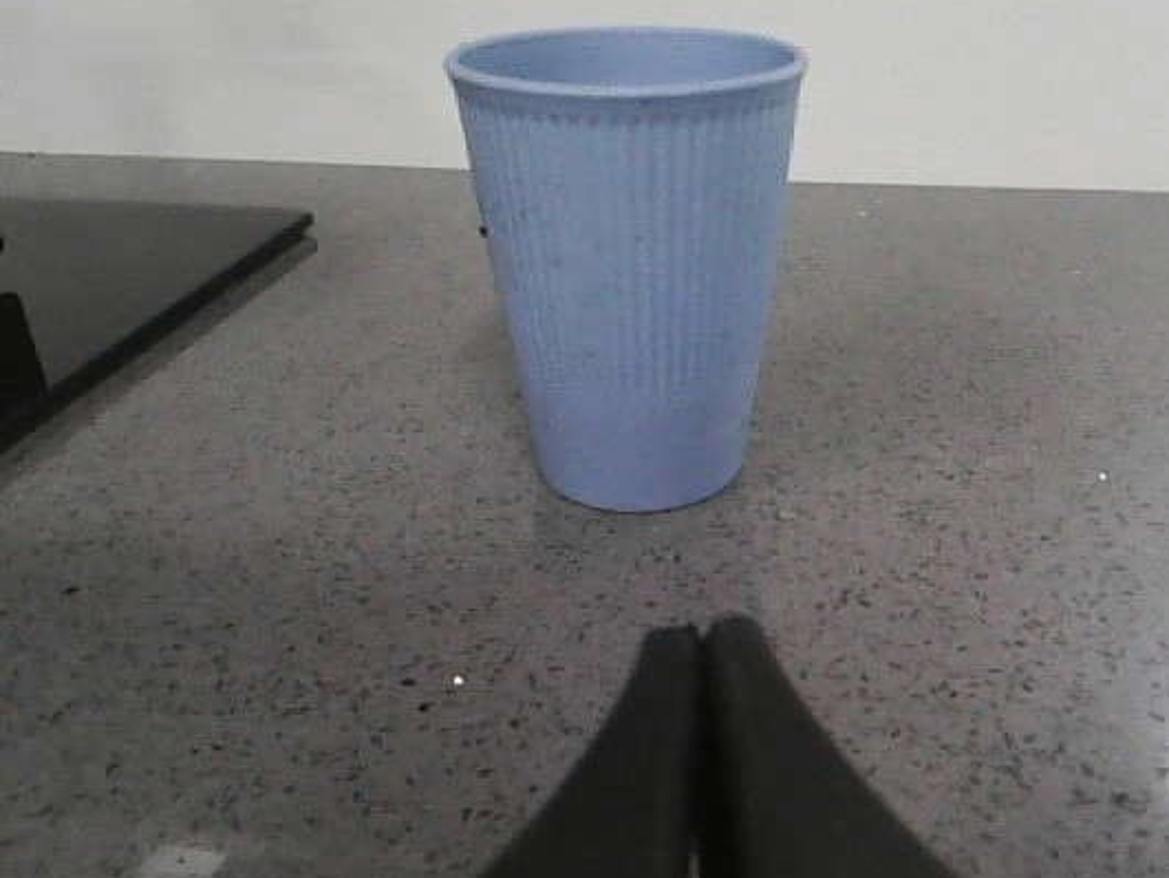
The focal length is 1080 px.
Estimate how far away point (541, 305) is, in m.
0.245
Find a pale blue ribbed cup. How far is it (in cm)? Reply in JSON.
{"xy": [627, 268], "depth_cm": 23.3}
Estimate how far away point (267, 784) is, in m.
0.197
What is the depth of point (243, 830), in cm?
18.8
